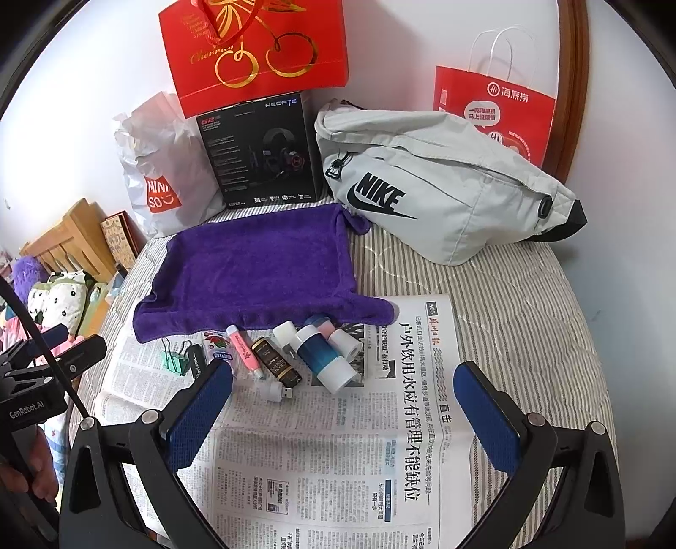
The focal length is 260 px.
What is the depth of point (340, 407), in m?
0.26
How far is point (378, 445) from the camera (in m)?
0.22
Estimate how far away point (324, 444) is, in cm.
22.3
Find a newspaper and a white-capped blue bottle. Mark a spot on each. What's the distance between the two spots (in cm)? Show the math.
Newspaper: pixel (369, 464), depth ≈ 21.4 cm
White-capped blue bottle: pixel (334, 372), depth ≈ 25.5 cm
Gap across the image ≈ 9.6 cm
Depth gap = 25.5 - 21.4 = 4.1 cm
Distance = √(gap across the image² + depth gap²) = √(9.6² + 4.1²) = 10.4 cm
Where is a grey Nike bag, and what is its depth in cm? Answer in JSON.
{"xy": [426, 176], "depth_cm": 31.5}
